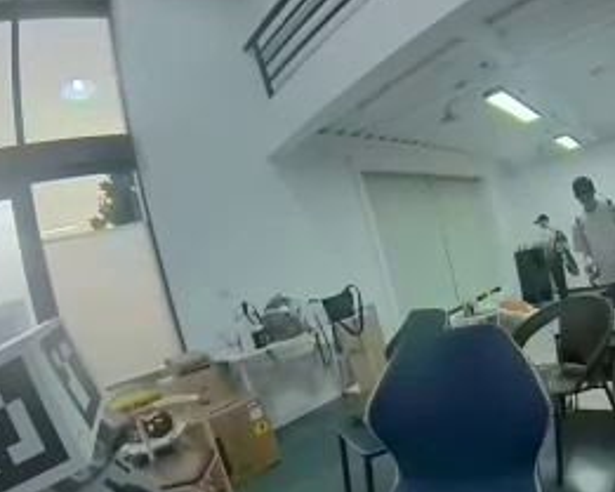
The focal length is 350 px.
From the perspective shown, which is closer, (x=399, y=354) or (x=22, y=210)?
(x=399, y=354)

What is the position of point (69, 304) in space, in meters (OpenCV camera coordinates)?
(-2.104, 0.444, 2.758)

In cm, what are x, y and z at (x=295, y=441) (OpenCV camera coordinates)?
(-9.4, 165.2, 271.5)

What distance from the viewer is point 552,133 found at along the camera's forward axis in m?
5.933

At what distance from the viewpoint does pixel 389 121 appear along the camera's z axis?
14.900 feet

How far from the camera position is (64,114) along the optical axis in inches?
123.30

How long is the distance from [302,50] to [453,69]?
1.511 meters

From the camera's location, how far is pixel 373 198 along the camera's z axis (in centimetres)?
513.5

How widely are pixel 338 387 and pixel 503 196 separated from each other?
5.880 meters

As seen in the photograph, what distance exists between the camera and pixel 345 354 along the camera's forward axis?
3.103m

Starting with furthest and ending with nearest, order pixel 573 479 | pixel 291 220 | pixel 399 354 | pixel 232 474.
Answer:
pixel 291 220, pixel 232 474, pixel 573 479, pixel 399 354

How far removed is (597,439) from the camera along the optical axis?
139.0 cm

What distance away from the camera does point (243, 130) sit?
3927mm

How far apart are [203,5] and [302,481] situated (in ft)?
16.669

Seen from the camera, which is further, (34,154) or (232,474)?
(34,154)

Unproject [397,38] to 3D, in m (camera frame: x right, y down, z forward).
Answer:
(0.662, -1.572, 2.568)

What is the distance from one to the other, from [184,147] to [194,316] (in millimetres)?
1703

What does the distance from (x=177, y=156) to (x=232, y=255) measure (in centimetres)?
113.0

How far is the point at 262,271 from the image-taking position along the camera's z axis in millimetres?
3688

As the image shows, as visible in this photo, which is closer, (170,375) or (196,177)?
(170,375)

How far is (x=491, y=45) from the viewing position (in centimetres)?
305.0

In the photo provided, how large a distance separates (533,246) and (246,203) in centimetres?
673.2

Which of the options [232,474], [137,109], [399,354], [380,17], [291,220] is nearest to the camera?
[399,354]
